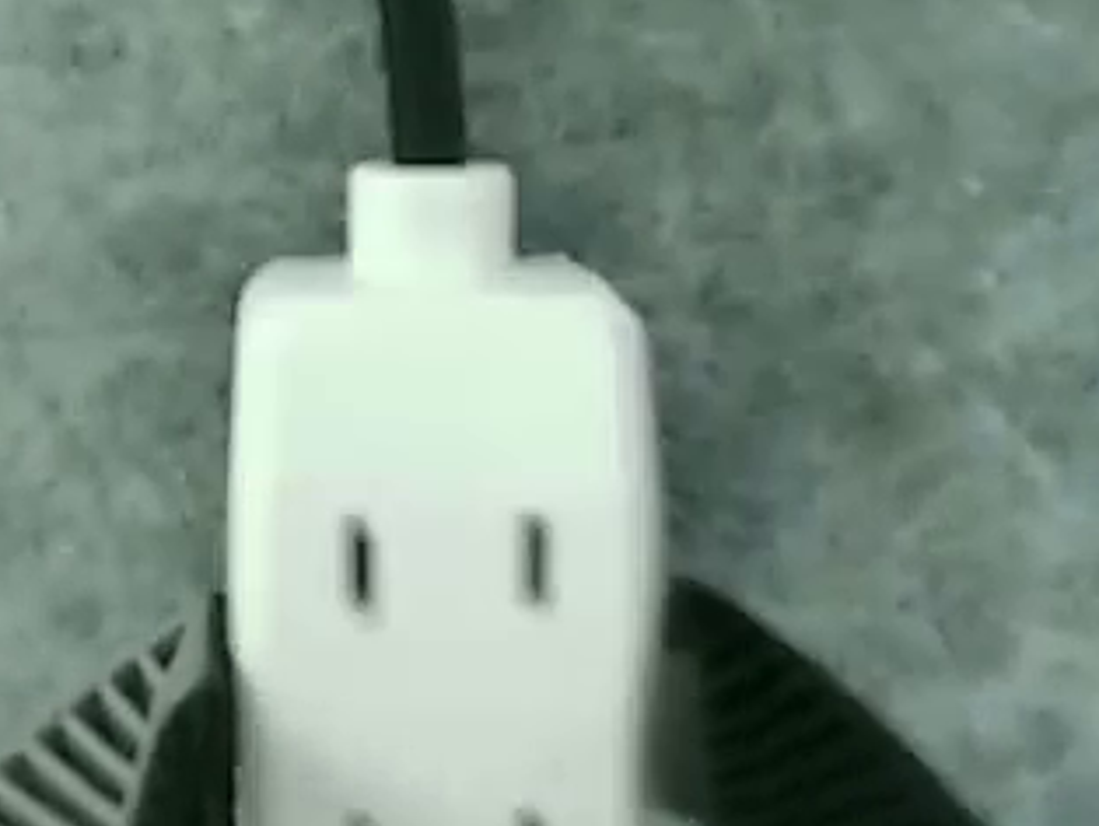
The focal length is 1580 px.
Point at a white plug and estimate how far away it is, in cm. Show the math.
Position in the image: (446, 421)
Endpoints: (229, 572), (659, 572)
Apparent span = 659 − 229 = 430 px
True span ≈ 3.0 cm
Depth = focal length × true span / apparent span = 1580 × 3.0 / 430 = 11.0 cm
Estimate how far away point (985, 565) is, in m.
0.134
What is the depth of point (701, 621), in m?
0.116
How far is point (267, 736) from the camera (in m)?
0.109
